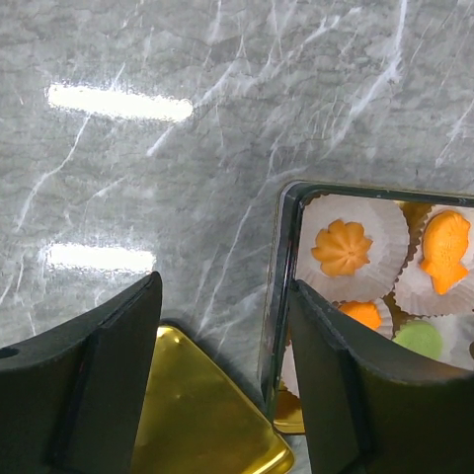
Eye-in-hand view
### To swap the paper cup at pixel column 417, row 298 and the orange flower cookie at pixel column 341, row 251, which way should someone at the camera slide the paper cup, left or right?
left

### Which gripper side, right or left, should face the orange flower cookie for a sideways push, as the camera sees it?
right

### As the camera sees it, are both 'the gripper isn't right of the paper cup' and 'the paper cup isn't left of the gripper' true?
yes

